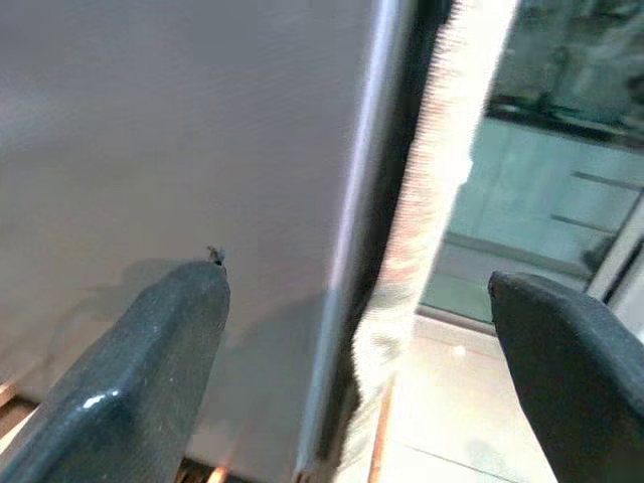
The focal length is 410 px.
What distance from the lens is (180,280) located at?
0.264 ft

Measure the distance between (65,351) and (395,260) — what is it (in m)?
0.20

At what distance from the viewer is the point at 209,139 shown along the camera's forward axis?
0.15m

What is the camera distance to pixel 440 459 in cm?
97.9

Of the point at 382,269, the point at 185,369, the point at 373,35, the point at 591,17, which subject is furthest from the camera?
the point at 591,17

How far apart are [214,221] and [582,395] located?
0.465ft

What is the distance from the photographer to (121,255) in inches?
7.58

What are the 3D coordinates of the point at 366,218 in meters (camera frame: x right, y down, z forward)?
(0.016, -0.011, 0.164)

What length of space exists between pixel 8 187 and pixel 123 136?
7.7 cm

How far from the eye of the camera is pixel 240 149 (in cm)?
15.4

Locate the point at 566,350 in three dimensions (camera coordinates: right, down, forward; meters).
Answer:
(0.041, 0.018, 0.070)

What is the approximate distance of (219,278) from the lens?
9.2cm

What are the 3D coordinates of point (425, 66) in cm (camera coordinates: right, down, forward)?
(3.5, -6.3, 14.2)

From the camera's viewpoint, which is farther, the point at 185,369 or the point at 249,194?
the point at 249,194

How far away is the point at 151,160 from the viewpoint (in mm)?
166

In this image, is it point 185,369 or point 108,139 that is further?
point 108,139

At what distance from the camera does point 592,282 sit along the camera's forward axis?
126.7 cm

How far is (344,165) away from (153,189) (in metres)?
0.08

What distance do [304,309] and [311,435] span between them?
8.5 centimetres

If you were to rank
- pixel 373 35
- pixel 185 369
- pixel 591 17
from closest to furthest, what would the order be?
pixel 185 369 → pixel 373 35 → pixel 591 17

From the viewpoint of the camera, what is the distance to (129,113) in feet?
0.52

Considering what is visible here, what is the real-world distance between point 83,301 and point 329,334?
5.34 inches
